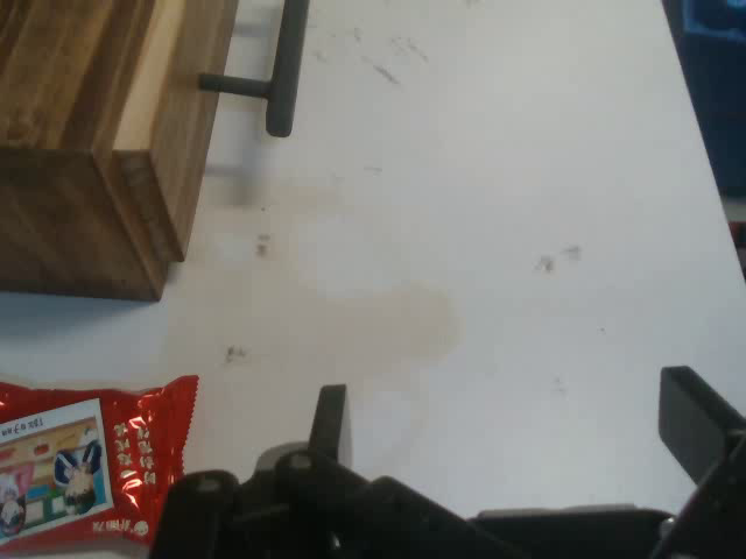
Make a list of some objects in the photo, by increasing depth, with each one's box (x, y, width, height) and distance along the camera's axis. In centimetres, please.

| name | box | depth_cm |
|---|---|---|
| wooden drawer box | [0, 0, 238, 300] | 31.4 |
| red snack packet | [0, 376, 198, 178] | 34.2 |

